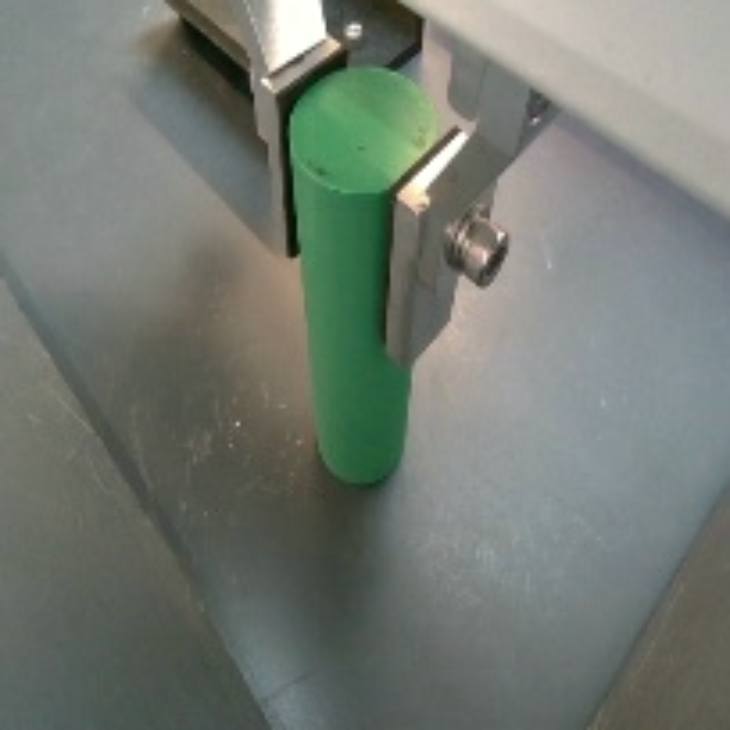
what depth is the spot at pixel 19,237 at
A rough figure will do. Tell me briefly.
The spot at pixel 19,237 is at a depth of 24 centimetres.
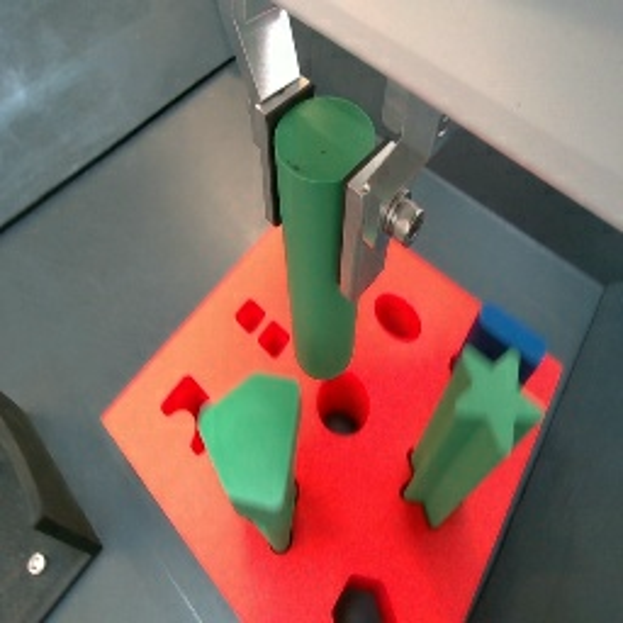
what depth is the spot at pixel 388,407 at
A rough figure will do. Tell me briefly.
The spot at pixel 388,407 is at a depth of 26 centimetres.
